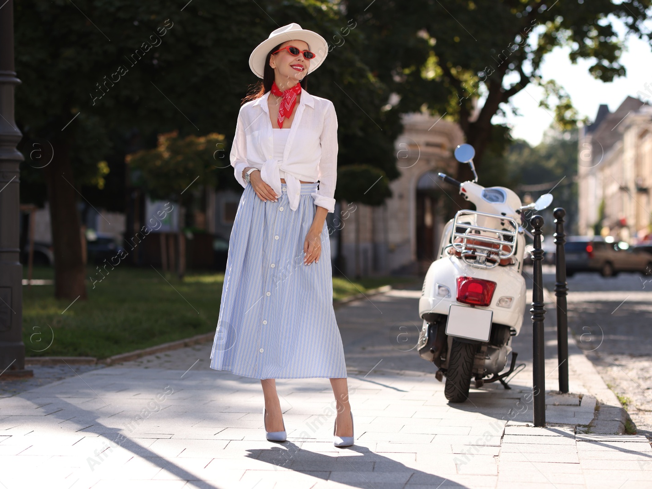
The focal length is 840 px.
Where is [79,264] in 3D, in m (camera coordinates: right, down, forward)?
(-3.92, 0.32, 13.28)

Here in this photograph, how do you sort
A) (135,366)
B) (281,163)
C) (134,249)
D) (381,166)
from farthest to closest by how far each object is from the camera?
(134,249) → (381,166) → (135,366) → (281,163)

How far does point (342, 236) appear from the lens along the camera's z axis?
3181 cm

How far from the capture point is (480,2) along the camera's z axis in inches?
661

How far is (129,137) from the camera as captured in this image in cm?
3369

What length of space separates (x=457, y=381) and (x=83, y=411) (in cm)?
233

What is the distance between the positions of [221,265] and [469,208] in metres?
12.6

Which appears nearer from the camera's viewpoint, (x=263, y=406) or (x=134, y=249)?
(x=263, y=406)

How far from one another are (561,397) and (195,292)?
436 inches

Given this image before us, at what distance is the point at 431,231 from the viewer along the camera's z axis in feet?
117

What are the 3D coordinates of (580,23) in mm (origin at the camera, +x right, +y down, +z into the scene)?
(5501, -4788, 18229)

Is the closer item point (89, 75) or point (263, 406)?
point (263, 406)

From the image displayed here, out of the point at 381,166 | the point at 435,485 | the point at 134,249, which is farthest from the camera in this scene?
the point at 134,249

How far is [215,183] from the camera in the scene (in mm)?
24141

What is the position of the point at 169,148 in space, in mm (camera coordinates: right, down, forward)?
(-4199, -2578, 22406)

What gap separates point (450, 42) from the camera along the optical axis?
16.2 meters

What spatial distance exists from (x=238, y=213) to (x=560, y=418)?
2229 mm

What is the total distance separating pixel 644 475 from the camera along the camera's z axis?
358cm

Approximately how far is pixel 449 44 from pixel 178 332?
29.9ft

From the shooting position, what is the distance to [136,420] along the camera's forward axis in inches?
187

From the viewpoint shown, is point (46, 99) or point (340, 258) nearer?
point (46, 99)

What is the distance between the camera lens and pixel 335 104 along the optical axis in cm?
1150

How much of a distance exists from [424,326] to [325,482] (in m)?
2.42
